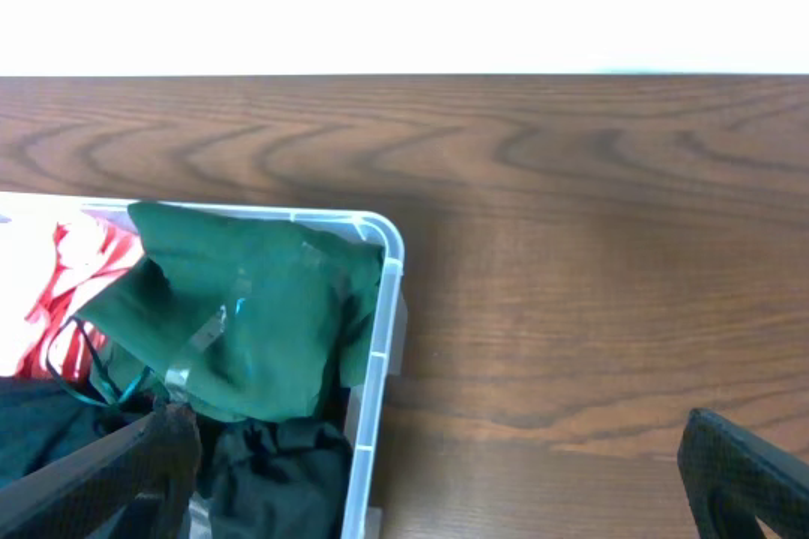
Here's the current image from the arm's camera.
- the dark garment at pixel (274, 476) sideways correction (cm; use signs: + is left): +9
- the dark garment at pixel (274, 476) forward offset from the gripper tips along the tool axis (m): 0.12
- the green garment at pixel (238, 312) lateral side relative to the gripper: left
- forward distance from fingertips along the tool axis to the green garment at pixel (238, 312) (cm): 19
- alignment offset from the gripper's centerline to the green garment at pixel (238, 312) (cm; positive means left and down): (+12, +8)
